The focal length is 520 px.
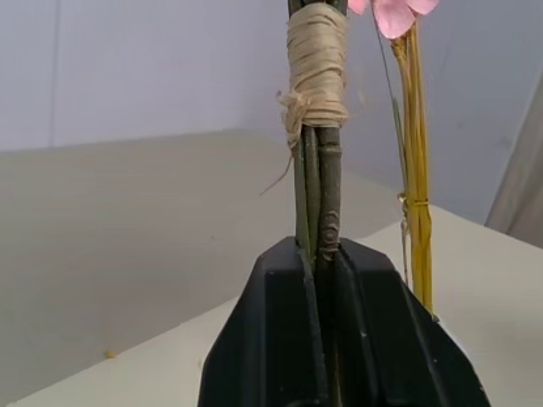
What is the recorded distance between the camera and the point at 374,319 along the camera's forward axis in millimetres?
71

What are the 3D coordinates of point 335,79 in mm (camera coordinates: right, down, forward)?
(11, -22, 93)

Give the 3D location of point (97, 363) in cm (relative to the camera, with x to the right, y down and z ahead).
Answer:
(-11.2, 10.3, 32.7)

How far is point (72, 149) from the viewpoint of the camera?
0.697m

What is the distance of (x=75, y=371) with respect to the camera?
315 millimetres

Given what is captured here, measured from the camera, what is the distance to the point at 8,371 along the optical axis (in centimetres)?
30.2

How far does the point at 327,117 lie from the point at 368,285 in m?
0.031

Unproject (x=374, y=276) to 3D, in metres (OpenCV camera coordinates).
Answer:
(0.016, 0.012, 0.081)

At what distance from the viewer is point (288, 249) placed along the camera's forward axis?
0.305 feet

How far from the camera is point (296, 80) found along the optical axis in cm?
9.4

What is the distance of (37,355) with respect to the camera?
1.052ft

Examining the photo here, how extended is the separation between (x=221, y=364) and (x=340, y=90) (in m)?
0.053

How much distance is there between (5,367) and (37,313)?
0.059 m

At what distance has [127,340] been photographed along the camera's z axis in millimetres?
355

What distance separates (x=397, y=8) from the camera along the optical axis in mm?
172

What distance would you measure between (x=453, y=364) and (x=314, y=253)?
3.3cm
